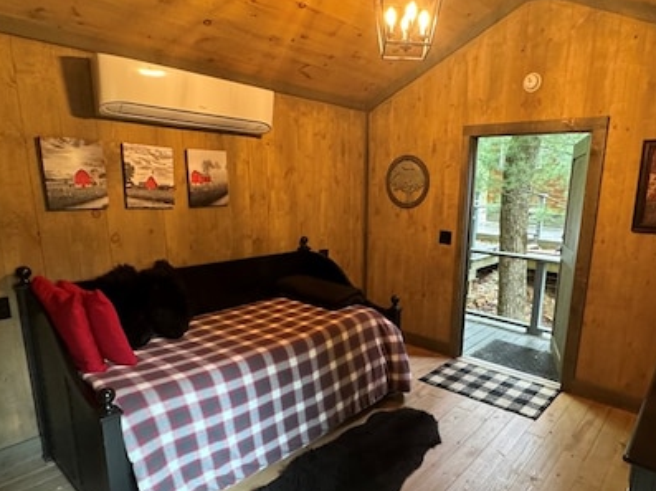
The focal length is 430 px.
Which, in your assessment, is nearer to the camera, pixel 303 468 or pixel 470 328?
pixel 303 468

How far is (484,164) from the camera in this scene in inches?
219

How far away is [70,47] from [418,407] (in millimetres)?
2888

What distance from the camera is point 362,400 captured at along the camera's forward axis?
270cm

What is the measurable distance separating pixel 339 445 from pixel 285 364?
594mm

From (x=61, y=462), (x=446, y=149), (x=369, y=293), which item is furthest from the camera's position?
(x=369, y=293)

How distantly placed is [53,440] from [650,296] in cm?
360

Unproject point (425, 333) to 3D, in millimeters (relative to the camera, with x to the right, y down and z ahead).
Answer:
(929, 819, 3872)

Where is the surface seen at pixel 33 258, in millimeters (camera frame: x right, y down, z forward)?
(-1490, 85, 2497)

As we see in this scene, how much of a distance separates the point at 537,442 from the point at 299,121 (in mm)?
2899

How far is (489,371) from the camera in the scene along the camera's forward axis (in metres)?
3.39

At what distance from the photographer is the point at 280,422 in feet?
7.50

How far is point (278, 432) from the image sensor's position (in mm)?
2281

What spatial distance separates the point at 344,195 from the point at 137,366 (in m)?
2.39

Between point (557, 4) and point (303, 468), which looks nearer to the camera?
point (303, 468)

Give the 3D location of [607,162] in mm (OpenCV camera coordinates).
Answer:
(1846, -542, 2650)

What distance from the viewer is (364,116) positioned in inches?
160

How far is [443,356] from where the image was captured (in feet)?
12.2

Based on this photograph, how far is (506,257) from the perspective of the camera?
15.2ft

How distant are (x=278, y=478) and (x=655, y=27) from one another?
334 centimetres

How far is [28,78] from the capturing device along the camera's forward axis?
2420 millimetres

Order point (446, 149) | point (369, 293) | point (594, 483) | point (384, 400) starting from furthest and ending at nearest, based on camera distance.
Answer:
point (369, 293), point (446, 149), point (384, 400), point (594, 483)

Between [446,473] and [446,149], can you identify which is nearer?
[446,473]
